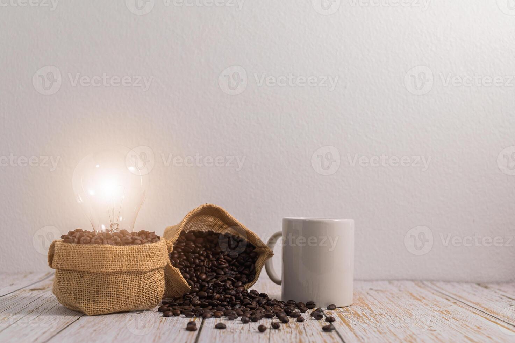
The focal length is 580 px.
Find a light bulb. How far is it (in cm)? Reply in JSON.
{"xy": [111, 187], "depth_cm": 67.8}
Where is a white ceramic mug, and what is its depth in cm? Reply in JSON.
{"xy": [315, 261], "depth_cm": 59.3}
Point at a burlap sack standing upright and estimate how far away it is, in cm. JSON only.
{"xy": [108, 276], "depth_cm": 54.7}
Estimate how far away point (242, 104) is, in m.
0.763
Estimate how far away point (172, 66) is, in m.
0.762
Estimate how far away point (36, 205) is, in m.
0.753
